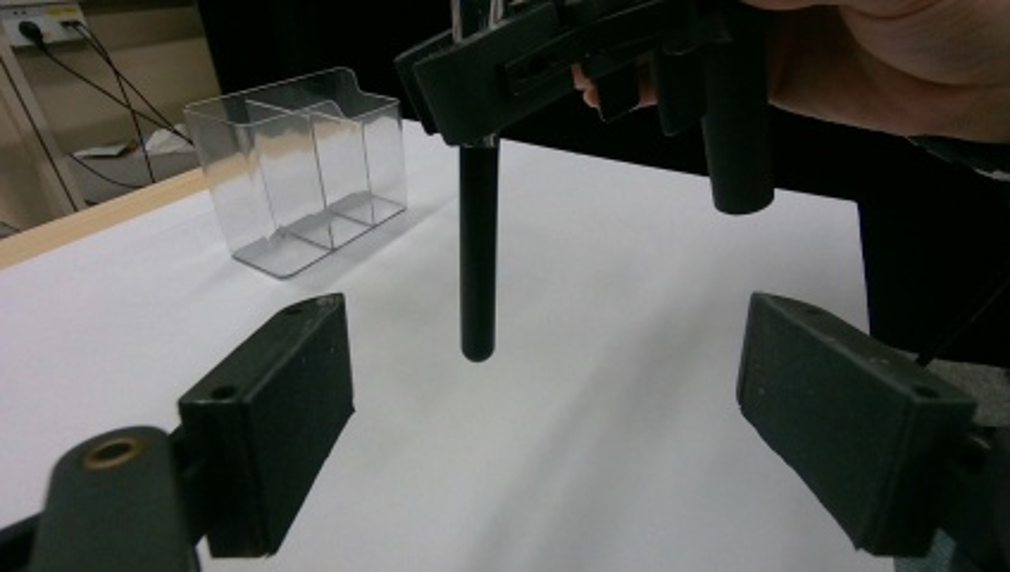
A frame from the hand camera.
Let's figure out how wide the organizer is.
[A] 0.054 metres
[B] 0.130 metres
[C] 0.084 metres
Answer: [B]
Give me the range from the camera to the wall socket.
[A] 1.267 metres
[B] 2.380 metres
[C] 0.674 metres
Answer: [A]
